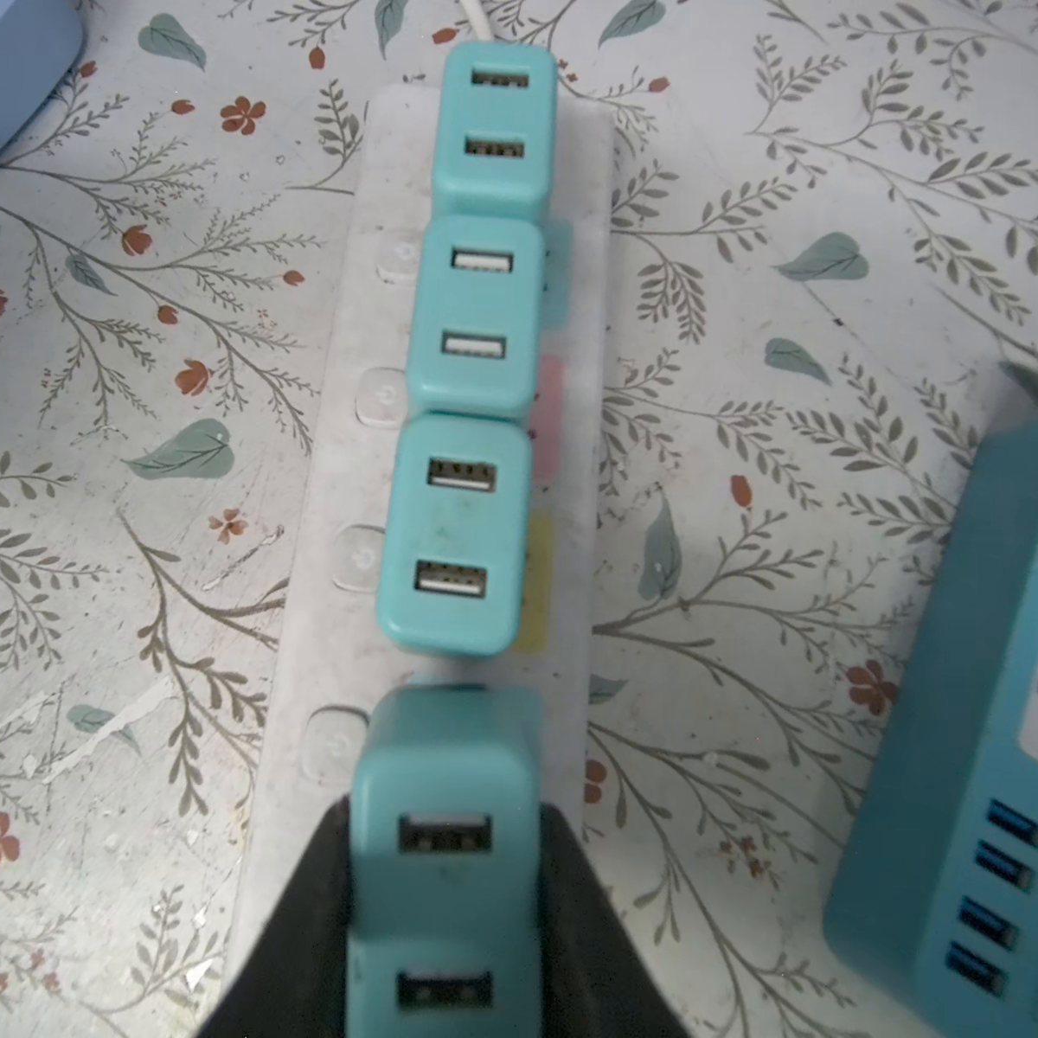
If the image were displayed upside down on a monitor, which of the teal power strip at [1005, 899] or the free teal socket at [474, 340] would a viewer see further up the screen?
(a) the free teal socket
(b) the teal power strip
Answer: (b)
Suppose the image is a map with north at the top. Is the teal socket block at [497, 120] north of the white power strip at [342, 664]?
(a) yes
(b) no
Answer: (a)
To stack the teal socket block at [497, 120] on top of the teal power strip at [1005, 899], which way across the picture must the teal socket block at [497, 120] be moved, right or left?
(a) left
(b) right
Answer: (b)
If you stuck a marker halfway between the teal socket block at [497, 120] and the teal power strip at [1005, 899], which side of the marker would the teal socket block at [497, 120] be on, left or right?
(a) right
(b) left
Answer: (b)
